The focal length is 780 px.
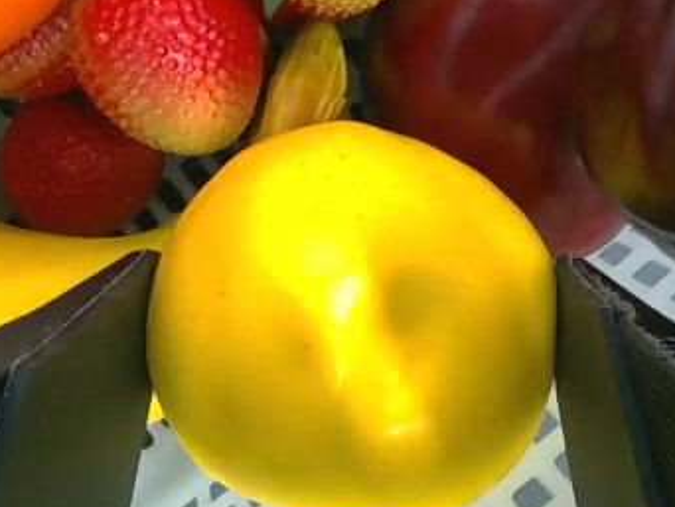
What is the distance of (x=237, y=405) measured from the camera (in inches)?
4.61

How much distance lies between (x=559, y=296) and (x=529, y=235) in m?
0.015

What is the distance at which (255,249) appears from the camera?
0.380 feet

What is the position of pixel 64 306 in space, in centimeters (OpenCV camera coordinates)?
(-3.9, 0.7, 11.2)

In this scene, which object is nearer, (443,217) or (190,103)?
(443,217)

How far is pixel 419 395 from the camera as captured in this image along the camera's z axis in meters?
0.114

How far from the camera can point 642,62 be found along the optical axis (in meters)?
0.101

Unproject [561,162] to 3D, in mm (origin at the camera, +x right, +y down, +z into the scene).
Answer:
(42, -17, 144)

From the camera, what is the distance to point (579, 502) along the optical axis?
0.425 feet

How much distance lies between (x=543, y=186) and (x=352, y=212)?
0.159 feet

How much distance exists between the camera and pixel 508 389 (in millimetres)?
119

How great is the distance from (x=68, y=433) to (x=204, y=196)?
44mm

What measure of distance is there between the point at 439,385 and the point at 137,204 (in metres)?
0.092

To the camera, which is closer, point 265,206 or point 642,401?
point 642,401

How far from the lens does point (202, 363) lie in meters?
0.119

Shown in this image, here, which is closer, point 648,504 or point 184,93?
point 648,504

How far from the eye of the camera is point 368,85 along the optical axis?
0.164 metres
